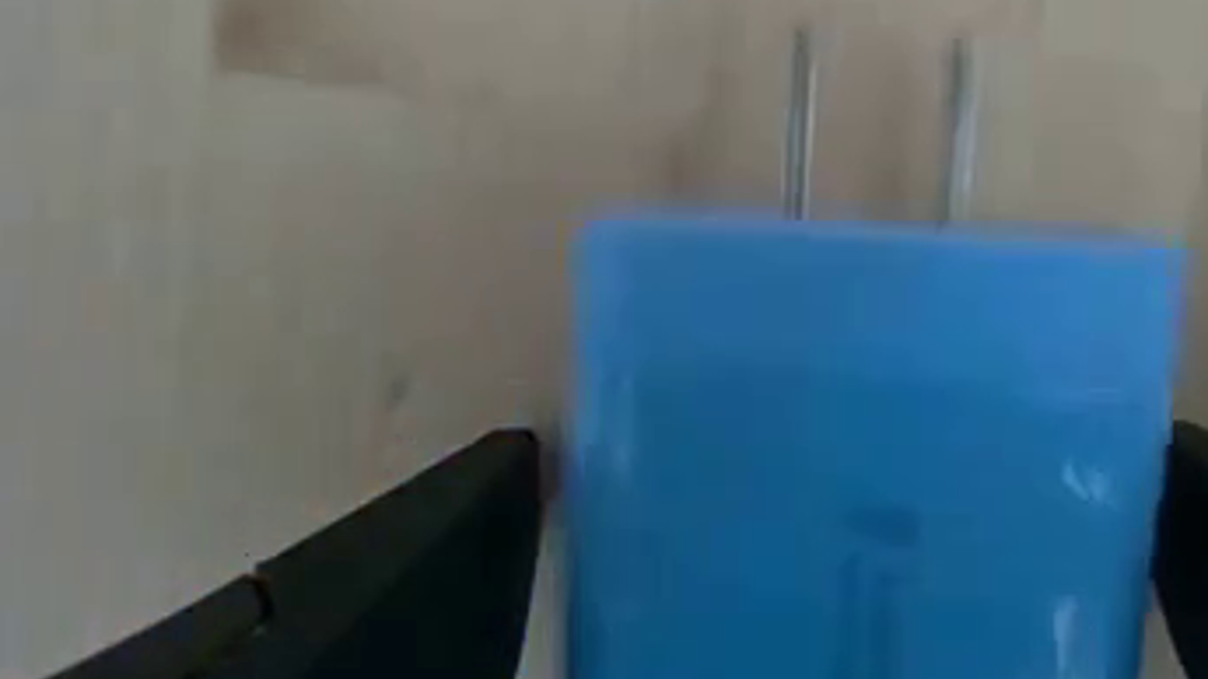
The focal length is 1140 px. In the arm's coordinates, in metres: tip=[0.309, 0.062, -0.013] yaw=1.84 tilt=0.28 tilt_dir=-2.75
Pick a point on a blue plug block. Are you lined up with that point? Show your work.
Blue plug block: at (866, 551)
Spot straight below the gripper: (858, 480)
Gap right in the picture ≈ 0.000 m
Gap up in the picture ≈ -0.001 m
Picture right, in the arm's axes = (cos(yaw), sin(yaw)) = (cos(1.84), sin(1.84)) = (-0.266, 0.964)
Picture up, in the arm's axes = (-sin(yaw), cos(yaw)) = (-0.964, -0.266)
Move = gap right × picture right + gap up × picture up = 0.000 × (-0.266, 0.964) + (-0.001) × (-0.964, -0.266) = (0.001, 0.000) m
Target = tip + move = (0.309, 0.062) + (0.001, 0.000) = (0.310, 0.062) m
Length of the move = √(0.001² + 0.000²) = 0.001 m
Lined up (within 0.02 m)? 0.001 < 0.02, so yes
